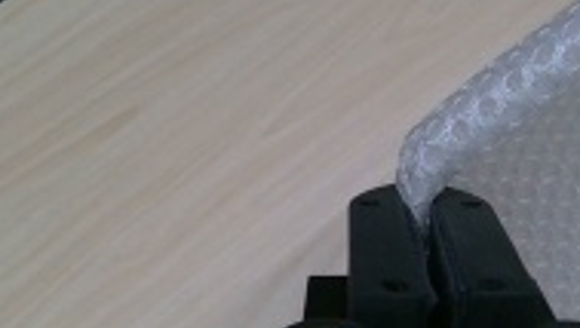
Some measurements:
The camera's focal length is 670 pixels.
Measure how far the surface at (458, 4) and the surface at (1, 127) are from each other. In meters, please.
About 0.227 m.
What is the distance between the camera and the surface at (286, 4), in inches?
Somewhere near 13.5 in.
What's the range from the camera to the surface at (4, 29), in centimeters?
Around 37.5 cm.
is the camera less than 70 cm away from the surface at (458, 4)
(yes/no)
Yes
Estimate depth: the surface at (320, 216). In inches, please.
Close to 11.1 in.
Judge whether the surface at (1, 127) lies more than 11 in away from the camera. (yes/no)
Yes
